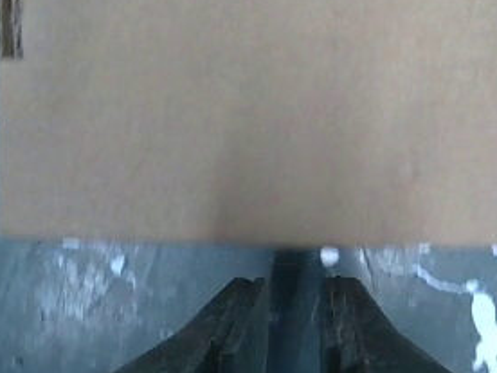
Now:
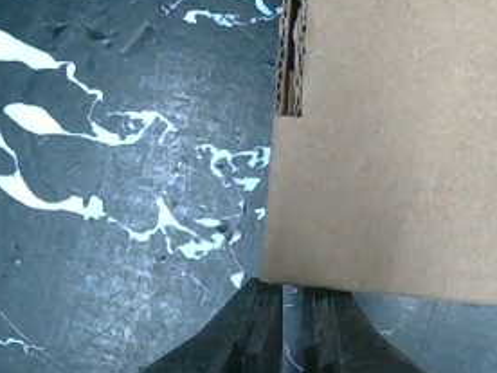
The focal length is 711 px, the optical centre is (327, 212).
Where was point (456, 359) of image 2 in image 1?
hidden
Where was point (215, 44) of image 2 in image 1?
hidden
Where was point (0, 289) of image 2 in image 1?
out of view
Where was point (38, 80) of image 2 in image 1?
out of view
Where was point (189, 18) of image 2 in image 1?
out of view
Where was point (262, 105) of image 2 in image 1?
hidden
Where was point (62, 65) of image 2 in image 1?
out of view
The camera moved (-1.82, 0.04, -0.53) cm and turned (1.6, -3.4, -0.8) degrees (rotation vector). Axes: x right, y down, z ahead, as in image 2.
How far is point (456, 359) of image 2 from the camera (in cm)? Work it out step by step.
Match in image 1: hidden, so can't triangulate
Depth ~ 18.0 cm
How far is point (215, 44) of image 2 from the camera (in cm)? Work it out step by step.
Match in image 1: hidden, so can't triangulate
Depth ~ 17.8 cm
